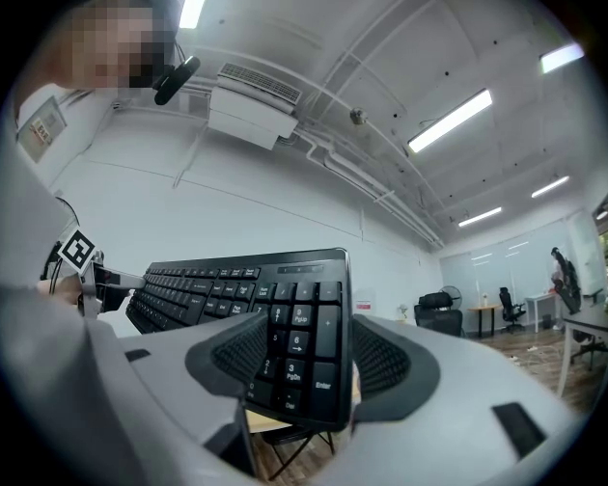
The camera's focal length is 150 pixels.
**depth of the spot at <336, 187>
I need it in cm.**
231.8

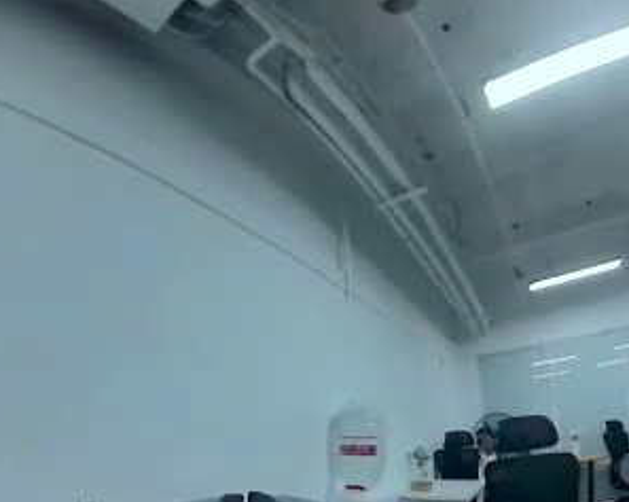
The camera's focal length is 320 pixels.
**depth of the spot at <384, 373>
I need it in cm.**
238.1

